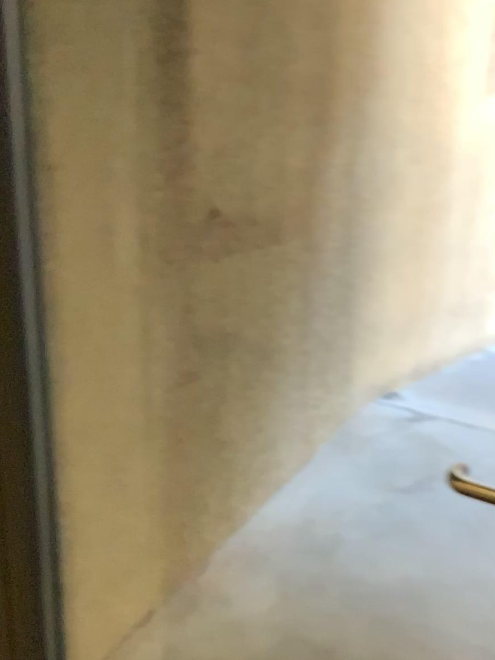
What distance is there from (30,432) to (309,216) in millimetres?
1835

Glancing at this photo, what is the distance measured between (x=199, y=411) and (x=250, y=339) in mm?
305

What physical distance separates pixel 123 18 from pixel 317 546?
1.70 m

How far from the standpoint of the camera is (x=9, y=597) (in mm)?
1670

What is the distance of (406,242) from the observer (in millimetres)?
3871

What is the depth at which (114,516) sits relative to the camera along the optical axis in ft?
6.99

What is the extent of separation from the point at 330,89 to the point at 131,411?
1.60 meters

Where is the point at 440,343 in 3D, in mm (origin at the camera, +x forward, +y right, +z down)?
(3956, 843, 59)

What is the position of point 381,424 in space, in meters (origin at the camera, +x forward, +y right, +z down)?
(3.75, 0.55, 0.39)

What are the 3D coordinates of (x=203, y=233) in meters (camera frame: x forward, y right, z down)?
(2.37, -0.11, -0.24)

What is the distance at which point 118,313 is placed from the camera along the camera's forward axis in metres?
2.04

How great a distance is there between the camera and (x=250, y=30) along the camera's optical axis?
103 inches

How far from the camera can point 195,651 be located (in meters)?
2.35

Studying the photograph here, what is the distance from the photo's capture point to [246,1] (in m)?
2.56

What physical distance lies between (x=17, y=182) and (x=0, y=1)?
0.26 m

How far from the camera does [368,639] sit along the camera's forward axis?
2406 millimetres

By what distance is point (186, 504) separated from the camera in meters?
2.62
